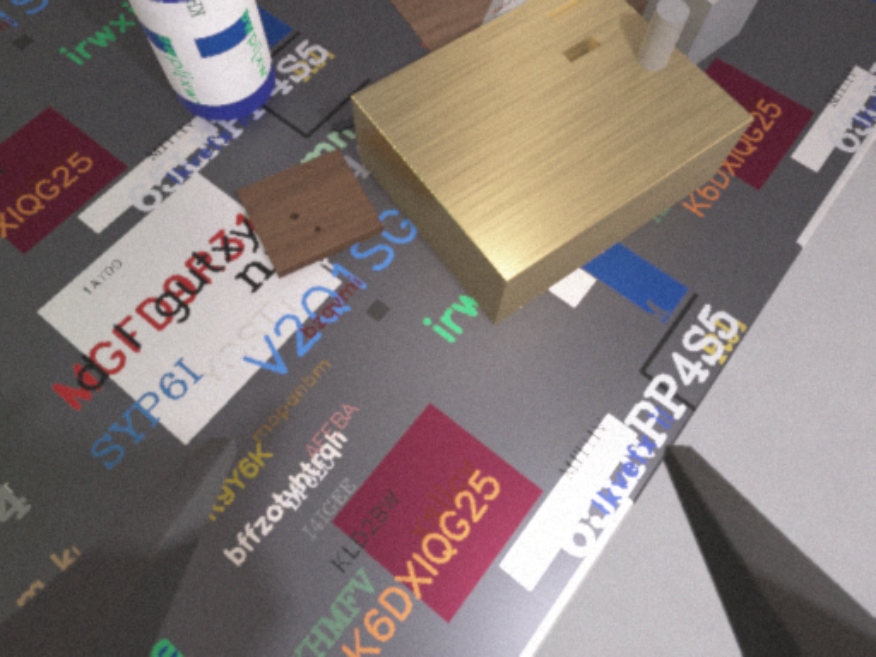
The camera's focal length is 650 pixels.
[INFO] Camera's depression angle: 68°
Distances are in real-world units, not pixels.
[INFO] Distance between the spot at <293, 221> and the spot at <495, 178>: 125 mm
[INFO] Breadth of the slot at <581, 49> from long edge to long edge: 9 mm
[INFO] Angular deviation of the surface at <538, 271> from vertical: 1°
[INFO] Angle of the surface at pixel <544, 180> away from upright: 90°
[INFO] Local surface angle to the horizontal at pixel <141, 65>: 0°
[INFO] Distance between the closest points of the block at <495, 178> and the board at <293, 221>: 10 mm
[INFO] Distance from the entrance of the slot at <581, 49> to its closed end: 13 mm
